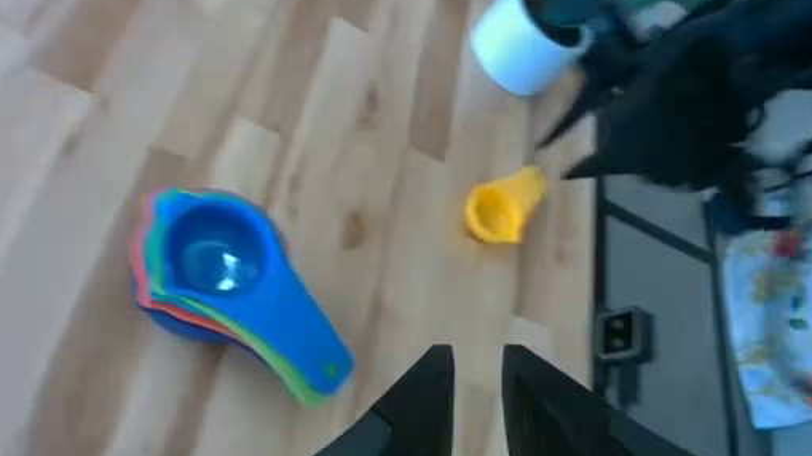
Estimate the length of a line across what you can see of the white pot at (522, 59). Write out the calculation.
Physical size ≈ 10.1 cm
Opposite edges: (480, 20), (564, 69)
Size in pixels = √((564 − 480)² + (69 − 20)²) = 97 px
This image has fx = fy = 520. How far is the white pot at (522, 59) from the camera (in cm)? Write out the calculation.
Depth = focal length × physical size ÷ size in pixels = 520 × 10.1 ÷ 97 = 54.1 cm
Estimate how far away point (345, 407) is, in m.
0.361
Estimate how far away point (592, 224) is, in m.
0.553
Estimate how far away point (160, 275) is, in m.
0.267
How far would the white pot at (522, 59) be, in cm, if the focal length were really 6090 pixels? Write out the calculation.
Depth = focal length × physical size ÷ size in pixels = 6090 × 10.1 ÷ 97 = 634.1 cm
